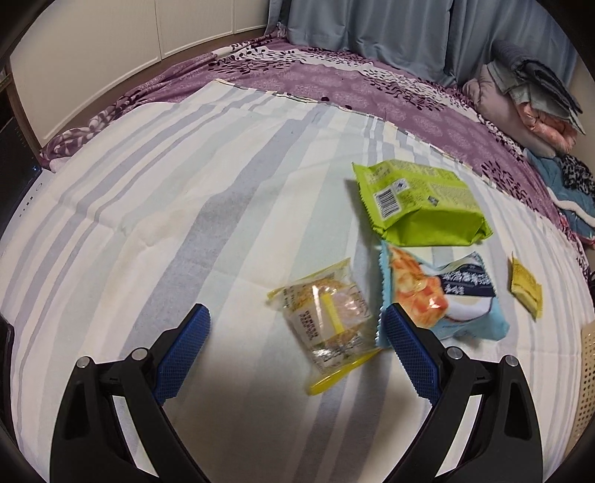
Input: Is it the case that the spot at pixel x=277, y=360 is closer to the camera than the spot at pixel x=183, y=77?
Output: Yes.
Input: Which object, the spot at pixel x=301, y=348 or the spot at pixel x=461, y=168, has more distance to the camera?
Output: spot at pixel x=461, y=168
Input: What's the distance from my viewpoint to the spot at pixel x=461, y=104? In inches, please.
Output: 27.7
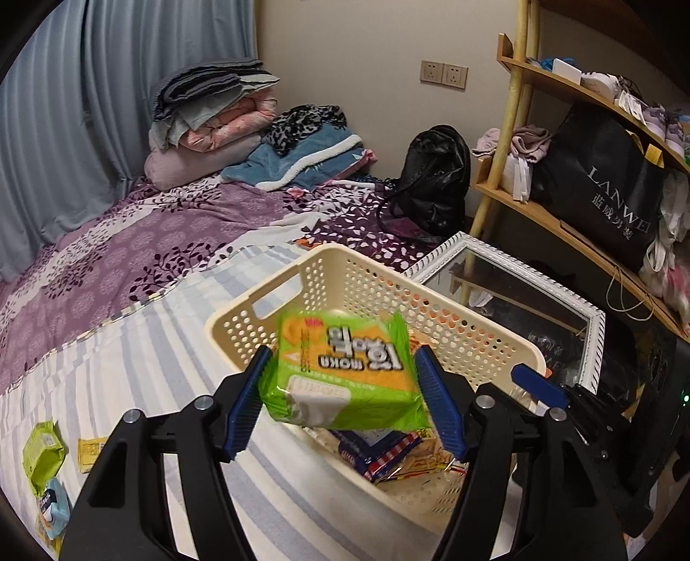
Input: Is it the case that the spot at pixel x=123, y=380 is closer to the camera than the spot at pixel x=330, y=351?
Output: No.
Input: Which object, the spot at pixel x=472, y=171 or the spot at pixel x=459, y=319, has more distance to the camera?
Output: spot at pixel x=472, y=171
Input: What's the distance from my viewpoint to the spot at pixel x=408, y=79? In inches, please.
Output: 28.4
